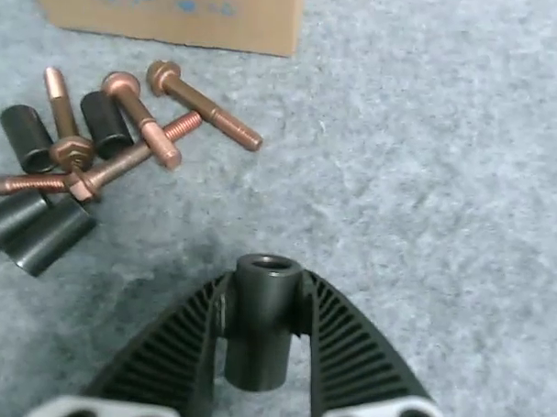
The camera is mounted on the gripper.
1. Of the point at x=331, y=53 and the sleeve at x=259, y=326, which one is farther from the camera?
the point at x=331, y=53
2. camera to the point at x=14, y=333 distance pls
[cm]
about 16.8 centimeters
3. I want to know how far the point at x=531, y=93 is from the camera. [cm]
about 23.7 centimeters
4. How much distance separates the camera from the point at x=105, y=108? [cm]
about 20.9 centimeters
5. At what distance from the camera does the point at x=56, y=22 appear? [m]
about 0.252 meters
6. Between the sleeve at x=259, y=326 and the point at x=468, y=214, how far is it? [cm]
about 12.7 centimeters
